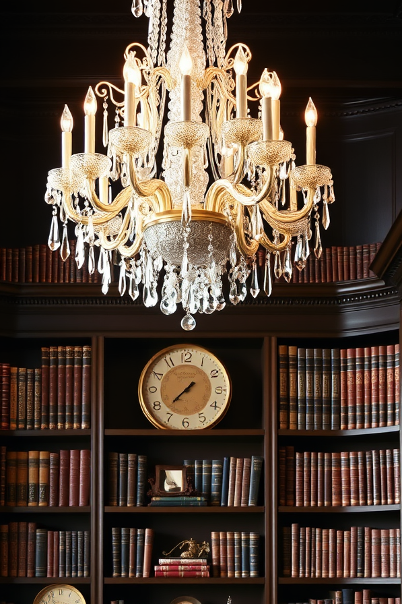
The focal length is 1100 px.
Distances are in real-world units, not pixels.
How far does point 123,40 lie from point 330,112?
1.46 m

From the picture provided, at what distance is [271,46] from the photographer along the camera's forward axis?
6.52 m

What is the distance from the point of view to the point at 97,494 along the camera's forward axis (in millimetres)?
6438

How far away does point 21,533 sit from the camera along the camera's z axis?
21.2ft

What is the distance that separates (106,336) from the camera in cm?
665

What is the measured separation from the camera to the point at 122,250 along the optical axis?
4.06 meters

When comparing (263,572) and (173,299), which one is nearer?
(173,299)

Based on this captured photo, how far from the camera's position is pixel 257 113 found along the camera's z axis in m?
6.59

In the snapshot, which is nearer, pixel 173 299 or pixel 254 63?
pixel 173 299

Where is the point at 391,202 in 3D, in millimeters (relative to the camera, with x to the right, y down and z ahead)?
(1170, -608, 6837)

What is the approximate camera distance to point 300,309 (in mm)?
6682

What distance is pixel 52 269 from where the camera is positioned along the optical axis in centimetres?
668

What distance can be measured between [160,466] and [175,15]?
334 centimetres

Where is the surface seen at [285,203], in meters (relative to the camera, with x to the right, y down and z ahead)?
(0.32, -0.37, 4.18)

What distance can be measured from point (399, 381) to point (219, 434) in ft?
3.61

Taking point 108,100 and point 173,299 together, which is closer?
point 173,299

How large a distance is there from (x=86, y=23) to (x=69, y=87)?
378mm

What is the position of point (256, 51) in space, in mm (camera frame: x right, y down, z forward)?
(325, -1456, 6527)

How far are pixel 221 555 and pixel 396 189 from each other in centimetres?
246

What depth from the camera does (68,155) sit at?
3.89 metres

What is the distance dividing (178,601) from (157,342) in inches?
62.5
